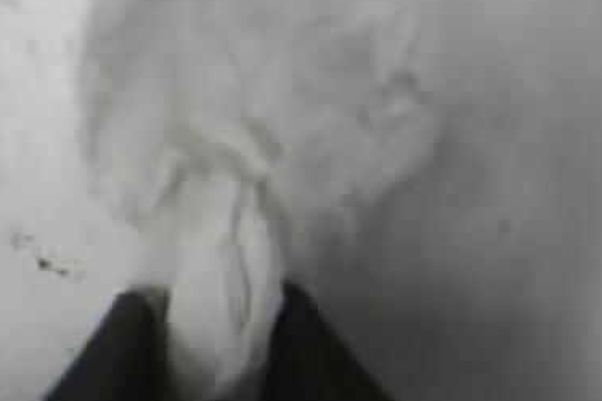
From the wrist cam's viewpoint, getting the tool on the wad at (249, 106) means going up.
